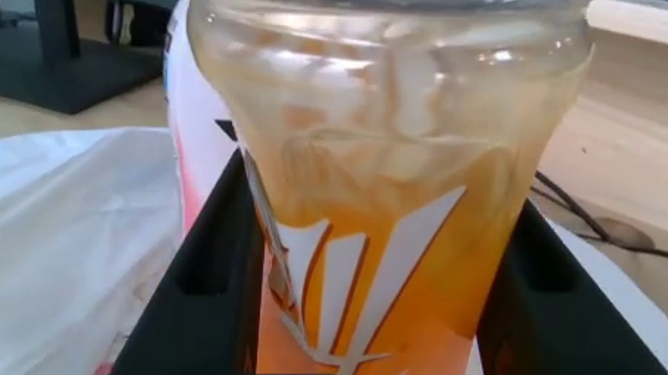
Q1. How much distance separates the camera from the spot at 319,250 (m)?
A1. 0.081 m

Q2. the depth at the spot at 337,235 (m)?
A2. 0.079 m

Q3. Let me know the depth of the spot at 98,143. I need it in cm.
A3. 21.8 cm

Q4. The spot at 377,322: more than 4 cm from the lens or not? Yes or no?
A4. yes

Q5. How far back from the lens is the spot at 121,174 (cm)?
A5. 22.9 cm

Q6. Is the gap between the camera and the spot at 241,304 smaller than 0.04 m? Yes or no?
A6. no

